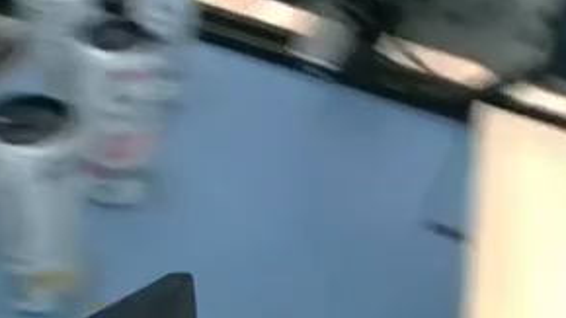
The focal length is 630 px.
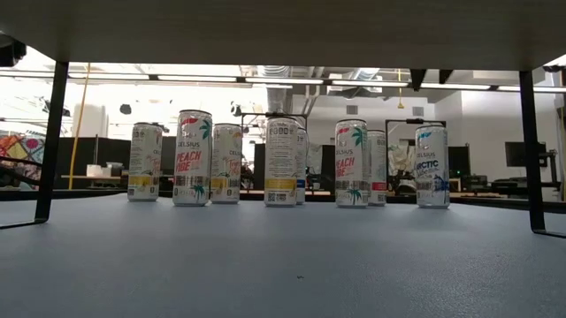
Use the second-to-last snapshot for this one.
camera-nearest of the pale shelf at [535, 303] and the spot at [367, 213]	the pale shelf at [535, 303]
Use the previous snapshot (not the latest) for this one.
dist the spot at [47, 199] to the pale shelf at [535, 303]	32.2 cm
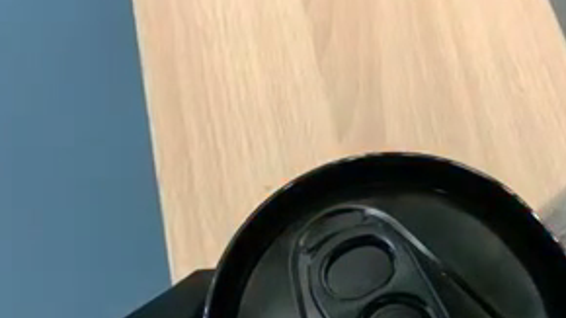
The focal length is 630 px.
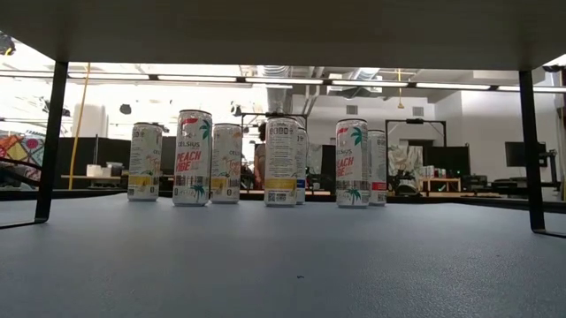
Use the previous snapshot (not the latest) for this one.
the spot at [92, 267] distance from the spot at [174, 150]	17.6 cm
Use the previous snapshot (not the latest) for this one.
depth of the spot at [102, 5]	49.7 cm
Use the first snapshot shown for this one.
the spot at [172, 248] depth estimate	58.9 cm
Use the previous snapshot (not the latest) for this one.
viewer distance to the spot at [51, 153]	44.9 cm
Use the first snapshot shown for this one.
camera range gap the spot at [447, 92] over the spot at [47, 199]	43.6 cm
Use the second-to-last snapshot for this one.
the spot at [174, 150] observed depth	28.3 cm
